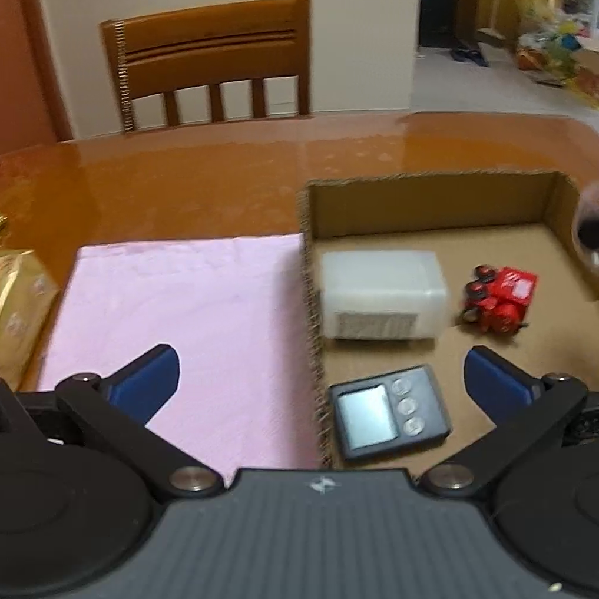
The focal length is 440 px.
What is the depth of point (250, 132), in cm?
56.1
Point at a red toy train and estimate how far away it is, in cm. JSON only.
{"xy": [501, 300], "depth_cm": 29.3}
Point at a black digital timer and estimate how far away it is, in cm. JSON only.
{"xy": [389, 415], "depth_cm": 24.9}
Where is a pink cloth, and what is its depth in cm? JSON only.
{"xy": [186, 321], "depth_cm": 33.1}
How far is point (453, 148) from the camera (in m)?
0.534
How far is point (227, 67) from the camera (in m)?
0.737
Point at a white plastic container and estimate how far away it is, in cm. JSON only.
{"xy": [383, 294], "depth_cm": 27.7}
